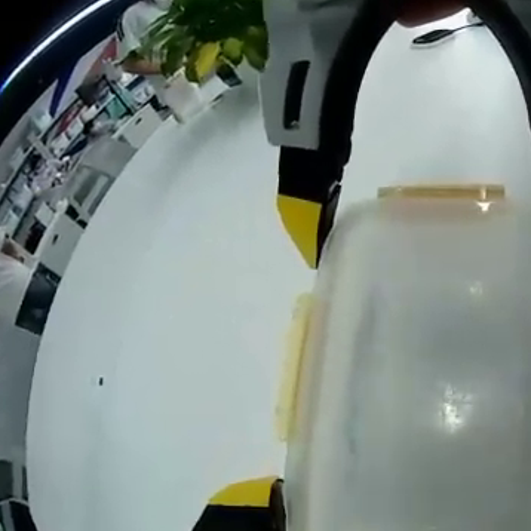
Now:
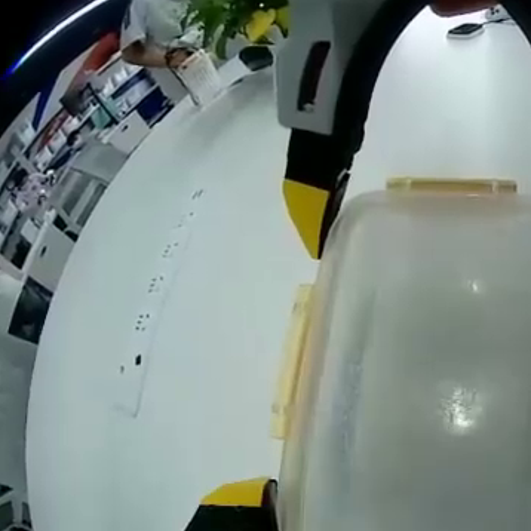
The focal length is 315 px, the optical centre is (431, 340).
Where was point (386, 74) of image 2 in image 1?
hidden
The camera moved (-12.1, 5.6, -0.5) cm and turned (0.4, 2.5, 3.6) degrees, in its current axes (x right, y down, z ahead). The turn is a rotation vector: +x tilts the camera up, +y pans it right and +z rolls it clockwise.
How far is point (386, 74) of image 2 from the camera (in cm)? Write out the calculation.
Same point in image 1: hidden, so can't triangulate
Depth by eye ≈ 32.4 cm
